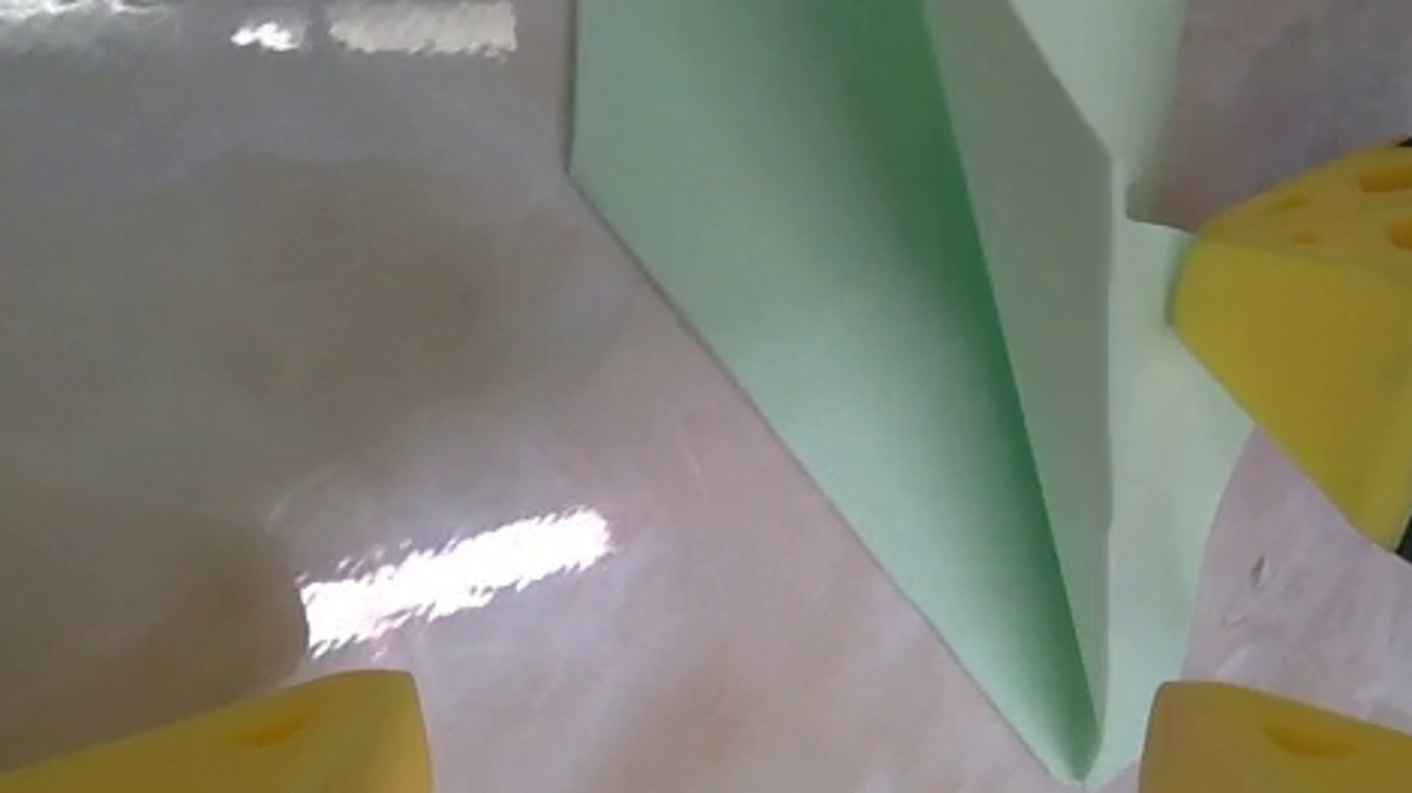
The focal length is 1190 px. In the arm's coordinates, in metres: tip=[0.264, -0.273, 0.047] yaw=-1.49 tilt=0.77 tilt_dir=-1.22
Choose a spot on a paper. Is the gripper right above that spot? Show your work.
Paper: pixel (797, 112)
Going straight down, the gripper lands at: (564, 586)
Gap right in the picture: about 0.030 m
Gap up in the picture: about 0.045 m
Picture right, in the arm's axes = (cos(yaw), sin(yaw)) = (cos(-1.49), sin(-1.49)) = (0.081, -0.997)
Picture up, in the arm's axes = (-sin(yaw), cos(yaw)) = (0.997, 0.081)
Move = gap right * picture right + gap up * picture up = 0.030 * (0.081, -0.997) + 0.045 * (0.997, 0.081) = (0.047, -0.026) m
Target = tip + move = (0.264, -0.273) + (0.047, -0.026) = (0.311, -0.299) m
Length of the move = sqrt(0.047^2 + (-0.026)^2) = 0.054 m
Lined up (within 0.02 m)? 0.054 >= 0.02, so no
